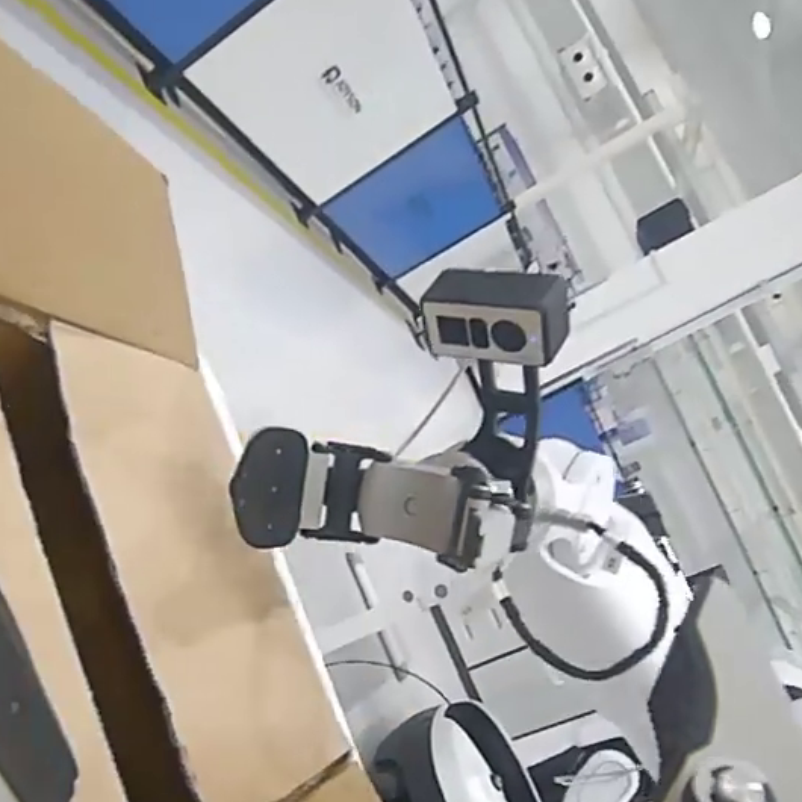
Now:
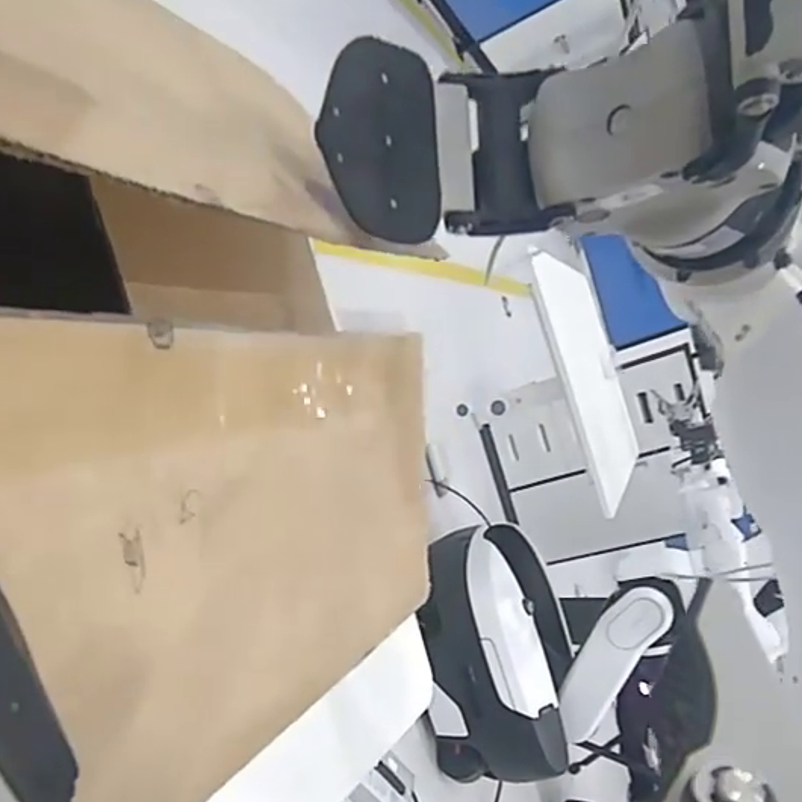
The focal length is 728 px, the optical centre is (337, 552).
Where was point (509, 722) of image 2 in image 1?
out of view
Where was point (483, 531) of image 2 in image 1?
[444, 710]
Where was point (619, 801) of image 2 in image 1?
out of view
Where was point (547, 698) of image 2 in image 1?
out of view
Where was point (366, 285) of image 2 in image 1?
hidden
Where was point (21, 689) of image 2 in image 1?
on the gripper
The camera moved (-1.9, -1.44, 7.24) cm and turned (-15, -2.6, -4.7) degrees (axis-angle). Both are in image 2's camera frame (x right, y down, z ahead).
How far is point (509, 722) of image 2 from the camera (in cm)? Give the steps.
Same point in image 1: out of view, so can't triangulate
Depth by eye: about 184.7 cm
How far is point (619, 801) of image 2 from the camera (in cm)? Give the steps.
Same point in image 1: out of view, so can't triangulate
Depth by eye: about 280.3 cm
